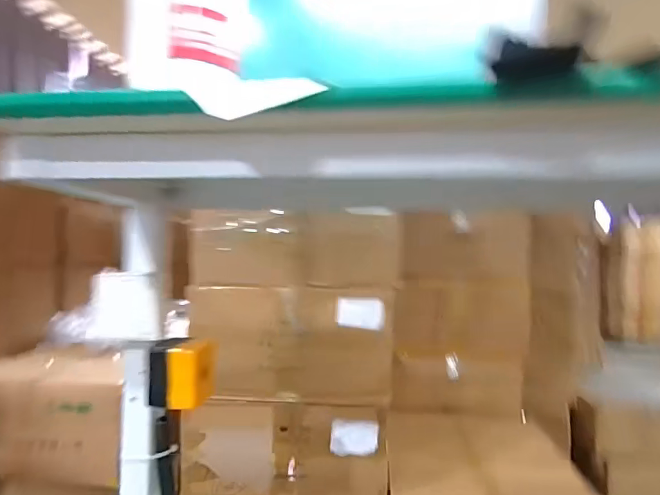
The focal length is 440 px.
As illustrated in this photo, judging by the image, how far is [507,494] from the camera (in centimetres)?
113.9

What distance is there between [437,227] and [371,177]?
681 mm

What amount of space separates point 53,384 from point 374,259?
0.93 metres

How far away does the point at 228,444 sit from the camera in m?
1.11

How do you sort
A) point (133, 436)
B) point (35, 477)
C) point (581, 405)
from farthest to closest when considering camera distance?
point (581, 405) > point (35, 477) > point (133, 436)

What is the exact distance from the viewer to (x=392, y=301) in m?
1.09

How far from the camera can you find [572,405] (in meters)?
2.14

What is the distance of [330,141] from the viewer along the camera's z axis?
3.374 ft

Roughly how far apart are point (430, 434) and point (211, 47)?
1.59 metres

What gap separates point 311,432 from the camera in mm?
1094

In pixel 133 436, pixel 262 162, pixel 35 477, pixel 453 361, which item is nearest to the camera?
pixel 133 436

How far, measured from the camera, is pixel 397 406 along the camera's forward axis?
1.61 metres

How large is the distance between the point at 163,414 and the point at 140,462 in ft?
0.22

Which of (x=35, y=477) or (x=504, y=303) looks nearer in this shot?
(x=35, y=477)

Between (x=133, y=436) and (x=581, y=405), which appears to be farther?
(x=581, y=405)

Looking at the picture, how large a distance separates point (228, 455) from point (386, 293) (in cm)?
56.7

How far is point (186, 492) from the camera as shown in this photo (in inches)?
43.61

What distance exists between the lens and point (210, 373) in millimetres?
594

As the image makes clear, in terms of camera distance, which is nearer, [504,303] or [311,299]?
[311,299]

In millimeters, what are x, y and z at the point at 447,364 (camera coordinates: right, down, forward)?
(430, 430, 1623)

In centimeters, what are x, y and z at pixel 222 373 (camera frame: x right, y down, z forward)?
(-26.4, 31.0, 108.4)

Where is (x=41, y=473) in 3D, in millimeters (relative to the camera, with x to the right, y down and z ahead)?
(-733, 574, 1125)

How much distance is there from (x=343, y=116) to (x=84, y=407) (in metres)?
0.99
